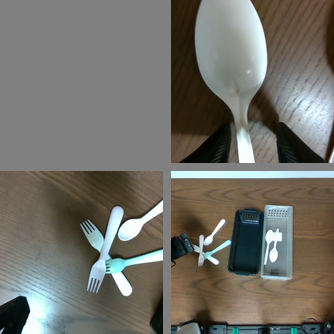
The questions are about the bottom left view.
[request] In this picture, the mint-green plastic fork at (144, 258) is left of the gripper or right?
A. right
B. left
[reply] A
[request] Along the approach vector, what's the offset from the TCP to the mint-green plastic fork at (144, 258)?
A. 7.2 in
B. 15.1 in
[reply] A
